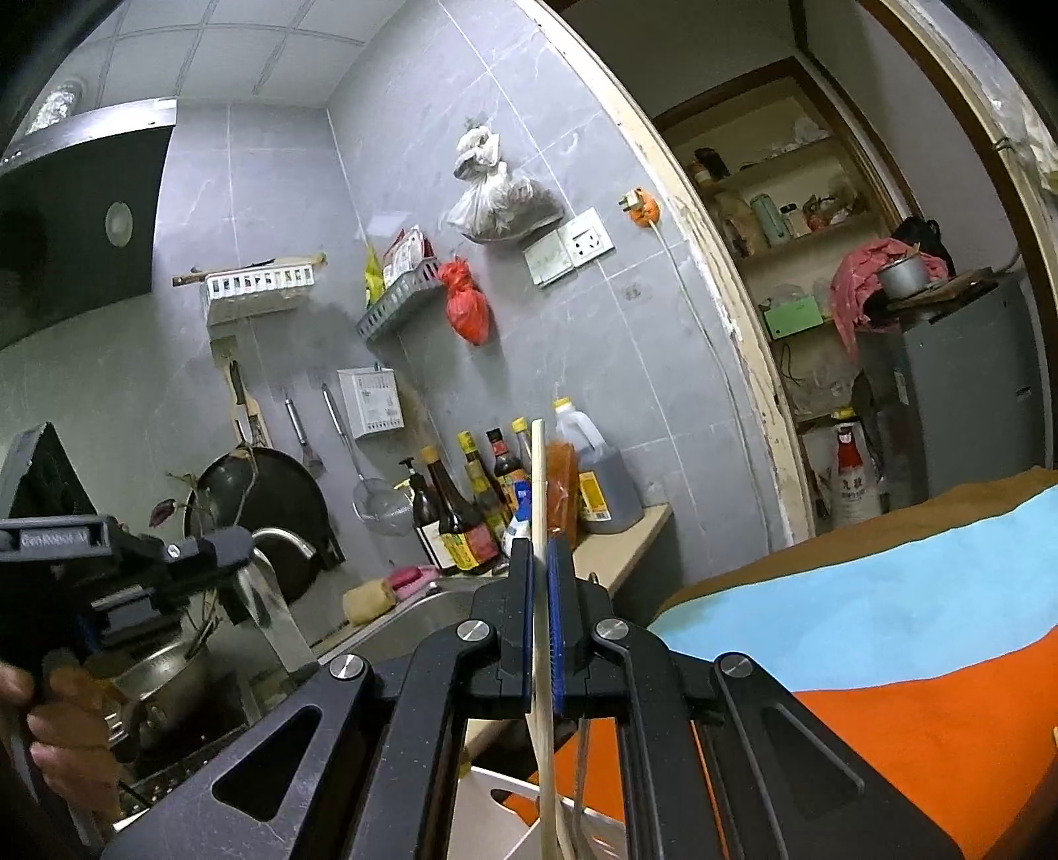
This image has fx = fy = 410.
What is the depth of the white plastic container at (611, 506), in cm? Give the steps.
Real size ≈ 21.1 cm
Edge pixels: (585, 414), (616, 533)
Apparent size = sqrt((616 - 585)^2 + (533 - 414)^2) = 123 px
Distance = focal length * real size / apparent size = 410 * 21.1 / 123 = 70.3 cm
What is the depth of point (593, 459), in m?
0.68
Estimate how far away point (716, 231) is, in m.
0.56
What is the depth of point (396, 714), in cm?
5.2
